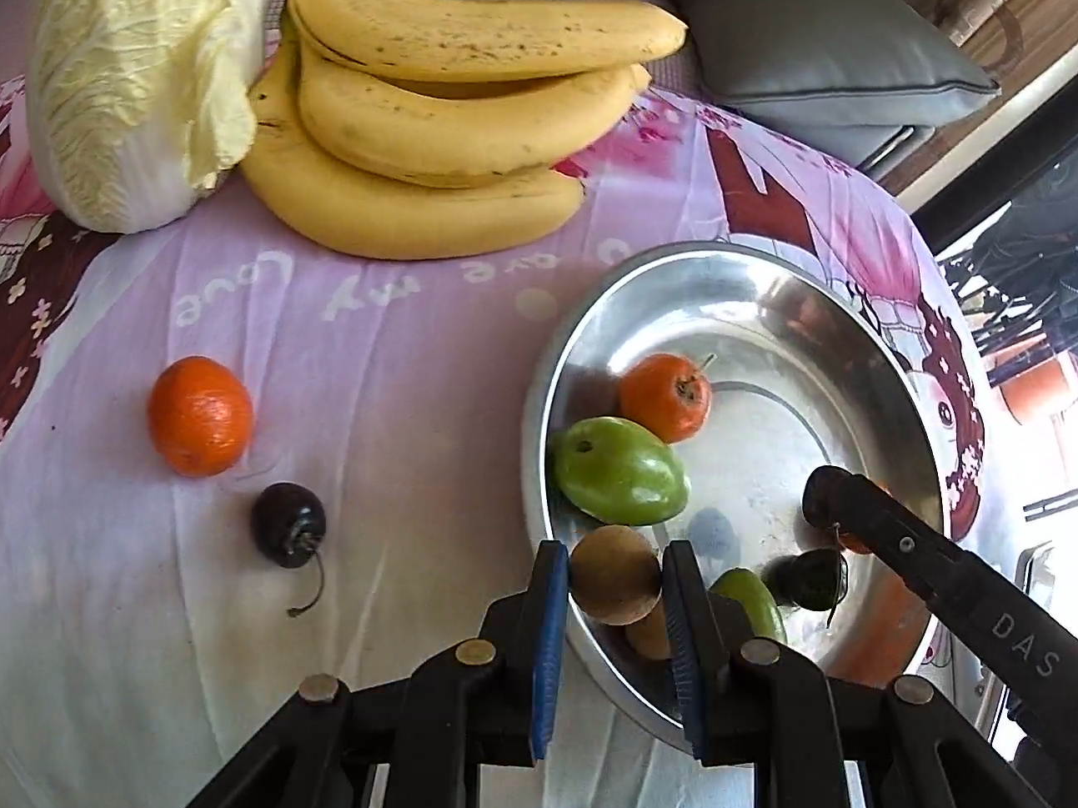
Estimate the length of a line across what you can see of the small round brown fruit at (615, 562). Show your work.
True size ≈ 2.5 cm
Opposite edges: (615, 525), (615, 625)
Apparent size = 625 - 525 = 100 px
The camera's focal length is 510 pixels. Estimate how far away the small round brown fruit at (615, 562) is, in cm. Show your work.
Depth = focal length · true size / apparent size = 510 · 2.5 / 100 = 12.8 cm
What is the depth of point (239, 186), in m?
0.170
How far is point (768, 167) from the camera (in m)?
0.338
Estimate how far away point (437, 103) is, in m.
0.158
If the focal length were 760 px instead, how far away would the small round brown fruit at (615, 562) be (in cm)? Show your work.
Depth = focal length · true size / apparent size = 760 · 2.5 / 100 = 19.0 cm
